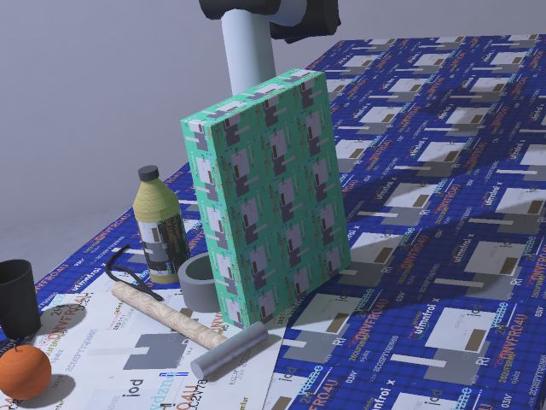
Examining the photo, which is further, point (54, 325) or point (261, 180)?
point (54, 325)

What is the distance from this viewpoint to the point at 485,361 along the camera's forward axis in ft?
3.525

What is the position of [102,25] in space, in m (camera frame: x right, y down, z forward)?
(-0.699, -0.738, 3.669)

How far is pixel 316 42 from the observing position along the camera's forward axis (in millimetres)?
3786

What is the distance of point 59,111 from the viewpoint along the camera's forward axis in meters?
3.798

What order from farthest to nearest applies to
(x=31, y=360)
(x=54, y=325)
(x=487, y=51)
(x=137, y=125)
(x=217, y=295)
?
(x=137, y=125) → (x=487, y=51) → (x=54, y=325) → (x=217, y=295) → (x=31, y=360)

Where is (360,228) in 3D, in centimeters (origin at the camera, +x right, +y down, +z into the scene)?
(14.1, 3.8, 144.2)

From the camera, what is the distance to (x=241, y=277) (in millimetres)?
1173

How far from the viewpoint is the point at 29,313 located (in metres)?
1.286

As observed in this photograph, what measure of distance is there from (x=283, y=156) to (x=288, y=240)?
12.0cm

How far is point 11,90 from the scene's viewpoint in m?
3.741

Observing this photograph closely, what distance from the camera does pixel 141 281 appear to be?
1.381 metres

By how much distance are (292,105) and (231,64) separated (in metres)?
0.229

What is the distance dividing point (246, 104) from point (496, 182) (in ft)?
1.860

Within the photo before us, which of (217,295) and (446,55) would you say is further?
(446,55)

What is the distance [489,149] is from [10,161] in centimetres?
270.0

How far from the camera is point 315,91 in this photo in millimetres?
1205
